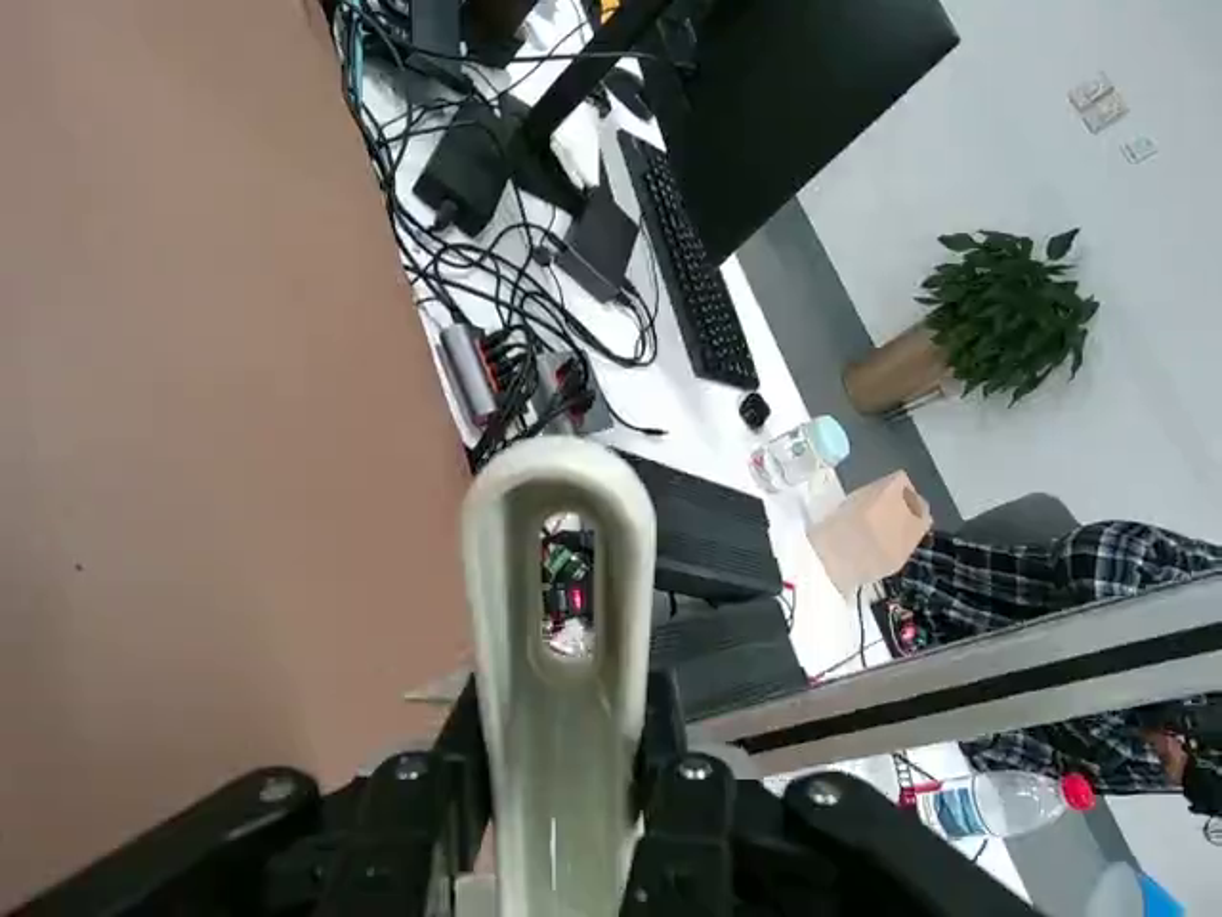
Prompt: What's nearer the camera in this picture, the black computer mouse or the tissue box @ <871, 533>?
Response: the tissue box

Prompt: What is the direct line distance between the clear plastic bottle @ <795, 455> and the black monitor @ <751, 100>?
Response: 423 millimetres

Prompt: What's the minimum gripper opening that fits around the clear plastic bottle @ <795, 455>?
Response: 61 millimetres

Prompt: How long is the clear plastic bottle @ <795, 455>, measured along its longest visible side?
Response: 128 millimetres

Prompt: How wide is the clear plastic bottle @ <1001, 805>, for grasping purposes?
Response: 65 millimetres

